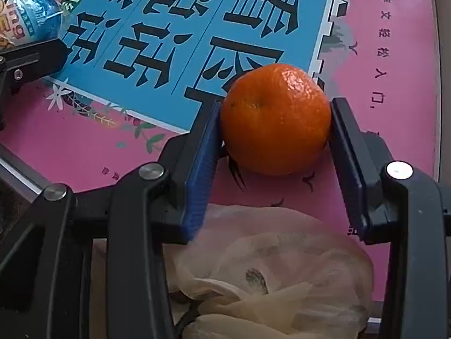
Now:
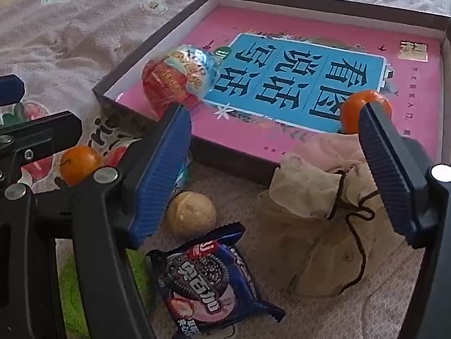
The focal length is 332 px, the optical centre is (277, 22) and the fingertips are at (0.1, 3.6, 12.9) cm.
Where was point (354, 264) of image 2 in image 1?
out of view
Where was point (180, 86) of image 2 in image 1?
out of view
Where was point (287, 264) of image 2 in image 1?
out of view
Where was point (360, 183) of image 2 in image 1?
out of view
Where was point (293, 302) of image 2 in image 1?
out of view
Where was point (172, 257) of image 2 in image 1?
out of view
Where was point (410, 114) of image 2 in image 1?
[380, 93]
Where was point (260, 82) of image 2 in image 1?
[116, 37]
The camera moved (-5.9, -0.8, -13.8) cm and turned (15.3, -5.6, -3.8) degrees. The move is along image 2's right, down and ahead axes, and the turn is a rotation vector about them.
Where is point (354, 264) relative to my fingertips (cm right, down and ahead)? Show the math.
Match in image 1: out of view, so can't triangulate
Depth ≈ 13.7 cm
Right of the camera ≈ 4.1 cm
Down from the camera ≈ 12.7 cm
Offset = (right, down, depth) - fingertips = (4.1, 12.7, 13.7) - (0.1, 3.6, 12.9) = (4.0, 9.1, 0.8) cm
Between the fingers? no
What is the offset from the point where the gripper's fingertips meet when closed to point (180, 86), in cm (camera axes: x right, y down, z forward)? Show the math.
Match in image 1: out of view, so can't triangulate
Depth ≈ 25.8 cm
Right of the camera ≈ -7.8 cm
Down from the camera ≈ 5.2 cm
Offset = (right, down, depth) - fingertips = (-7.8, 5.2, 25.8) - (0.1, 3.6, 12.9) = (-7.9, 1.6, 12.9) cm
Between the fingers? no
